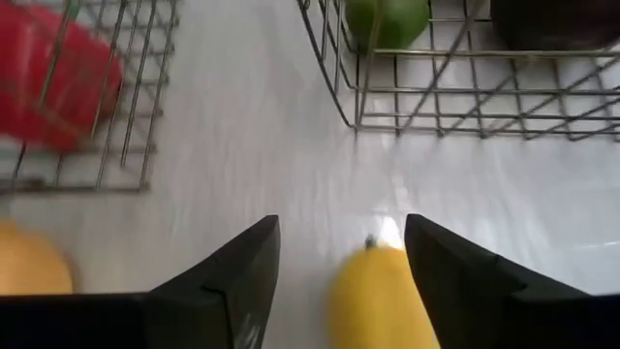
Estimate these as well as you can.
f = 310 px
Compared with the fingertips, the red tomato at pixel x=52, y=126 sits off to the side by 15.7 centimeters left.
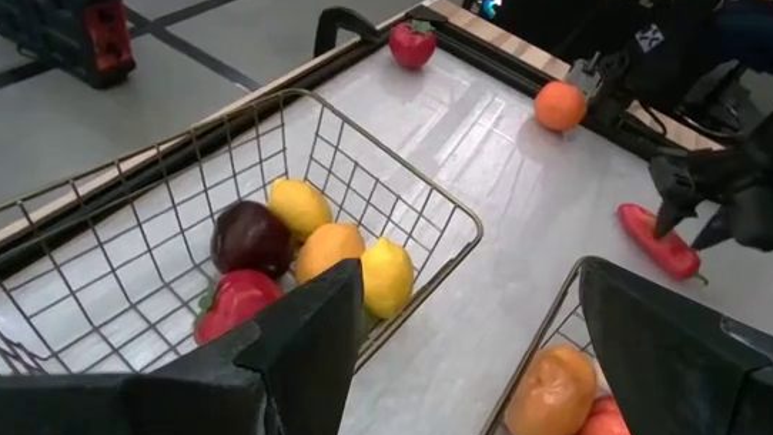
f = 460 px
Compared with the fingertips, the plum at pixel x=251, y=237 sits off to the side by 15.7 centimeters left.
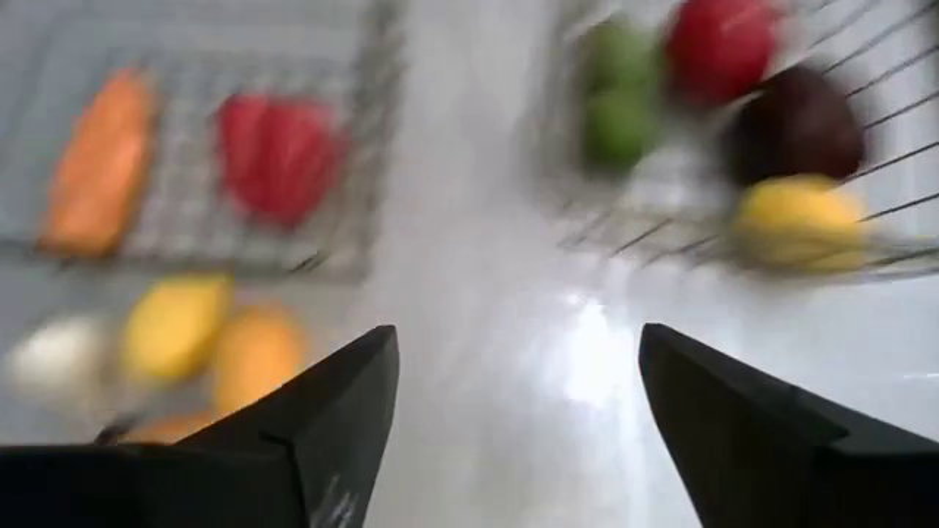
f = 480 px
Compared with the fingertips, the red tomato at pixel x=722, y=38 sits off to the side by 13.2 centimeters right.
